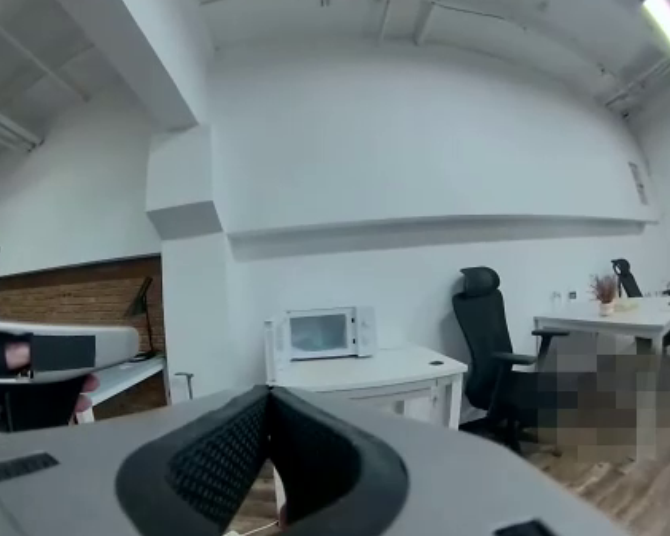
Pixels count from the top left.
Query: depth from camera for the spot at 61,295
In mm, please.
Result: 1101 mm.
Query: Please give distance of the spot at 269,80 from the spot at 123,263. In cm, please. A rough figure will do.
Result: 164 cm.
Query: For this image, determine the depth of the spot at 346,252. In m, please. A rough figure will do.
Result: 1.46 m.
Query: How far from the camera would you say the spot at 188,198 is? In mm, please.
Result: 1034 mm.
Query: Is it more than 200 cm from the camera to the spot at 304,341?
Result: No.
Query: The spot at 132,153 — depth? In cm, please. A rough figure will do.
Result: 119 cm.
